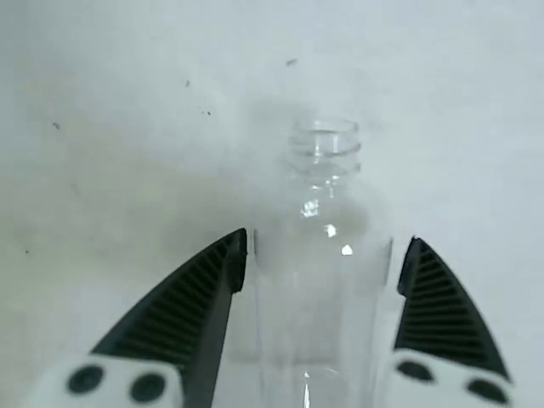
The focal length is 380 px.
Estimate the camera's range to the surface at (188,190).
About 14.3 centimetres.
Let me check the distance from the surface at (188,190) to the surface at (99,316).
About 7.0 centimetres.
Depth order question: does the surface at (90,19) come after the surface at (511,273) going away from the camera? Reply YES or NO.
NO.
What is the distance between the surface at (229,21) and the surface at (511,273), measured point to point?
About 13.9 centimetres.
